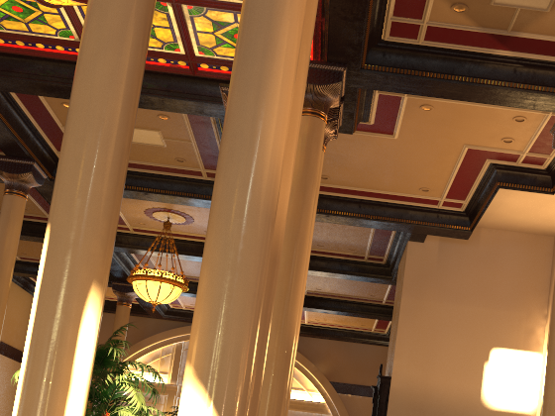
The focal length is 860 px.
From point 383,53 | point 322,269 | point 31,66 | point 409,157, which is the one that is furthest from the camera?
point 322,269

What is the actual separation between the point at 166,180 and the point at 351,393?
42.4ft

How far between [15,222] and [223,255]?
10.5 m

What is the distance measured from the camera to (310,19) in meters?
5.87

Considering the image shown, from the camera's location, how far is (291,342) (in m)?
9.15

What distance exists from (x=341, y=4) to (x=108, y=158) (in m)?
4.72

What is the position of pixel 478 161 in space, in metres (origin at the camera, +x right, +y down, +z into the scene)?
(2.88, -0.66, 12.62)

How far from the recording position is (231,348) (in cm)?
430

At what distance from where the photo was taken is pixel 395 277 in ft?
59.3

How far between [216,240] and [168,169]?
1041 cm

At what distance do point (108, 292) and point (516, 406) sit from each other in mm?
13955

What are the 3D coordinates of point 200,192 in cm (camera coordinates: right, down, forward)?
(-130, -23, 1500)

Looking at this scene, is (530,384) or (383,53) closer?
(383,53)

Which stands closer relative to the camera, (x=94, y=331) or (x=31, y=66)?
(x=94, y=331)

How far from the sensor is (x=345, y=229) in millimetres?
16461

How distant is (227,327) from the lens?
4323 mm

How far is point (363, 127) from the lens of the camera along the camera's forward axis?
476 inches

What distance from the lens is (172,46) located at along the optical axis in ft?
35.3

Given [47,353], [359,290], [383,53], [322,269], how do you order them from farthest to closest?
[359,290] > [322,269] > [383,53] > [47,353]

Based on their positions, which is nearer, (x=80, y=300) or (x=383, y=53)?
(x=80, y=300)

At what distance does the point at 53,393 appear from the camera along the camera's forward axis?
425 centimetres

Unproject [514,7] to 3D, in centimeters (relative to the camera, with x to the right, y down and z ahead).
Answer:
(232, -195, 893)

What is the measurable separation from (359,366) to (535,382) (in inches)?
458
